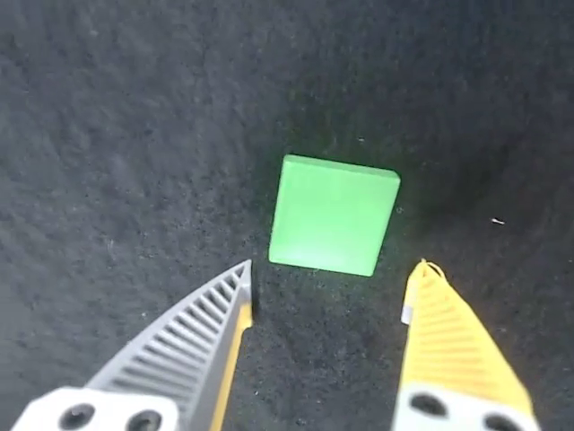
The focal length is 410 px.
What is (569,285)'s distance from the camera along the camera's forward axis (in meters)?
0.141

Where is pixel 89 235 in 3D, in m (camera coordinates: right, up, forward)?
(-0.063, -0.009, 0.138)

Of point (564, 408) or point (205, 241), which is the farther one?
point (564, 408)

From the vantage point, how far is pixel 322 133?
4.79 inches

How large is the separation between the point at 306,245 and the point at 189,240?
39 millimetres

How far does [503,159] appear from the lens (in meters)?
0.123

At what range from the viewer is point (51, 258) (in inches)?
5.56

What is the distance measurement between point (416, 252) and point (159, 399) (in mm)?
94

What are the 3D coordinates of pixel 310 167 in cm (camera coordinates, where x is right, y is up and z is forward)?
(1.0, 1.2, 11.6)

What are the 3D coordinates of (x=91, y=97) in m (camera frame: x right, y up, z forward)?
(-0.054, 0.033, 0.120)

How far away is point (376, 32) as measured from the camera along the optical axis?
0.371ft

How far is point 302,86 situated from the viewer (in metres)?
0.118

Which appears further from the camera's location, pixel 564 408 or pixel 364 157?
pixel 564 408

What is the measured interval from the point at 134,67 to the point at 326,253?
3.10 inches

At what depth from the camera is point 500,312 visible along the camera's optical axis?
5.72 inches

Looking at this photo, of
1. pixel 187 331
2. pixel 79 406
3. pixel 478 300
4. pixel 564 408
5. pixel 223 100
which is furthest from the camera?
pixel 564 408

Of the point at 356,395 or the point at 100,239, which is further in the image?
the point at 356,395

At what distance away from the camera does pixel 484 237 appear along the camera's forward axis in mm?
133

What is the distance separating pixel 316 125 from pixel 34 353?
0.448ft

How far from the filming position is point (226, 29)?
11.3 cm

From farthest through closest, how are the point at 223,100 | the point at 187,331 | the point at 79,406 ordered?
the point at 223,100, the point at 187,331, the point at 79,406

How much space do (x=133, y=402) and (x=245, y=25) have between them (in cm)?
9.5

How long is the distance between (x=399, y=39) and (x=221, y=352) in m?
0.094
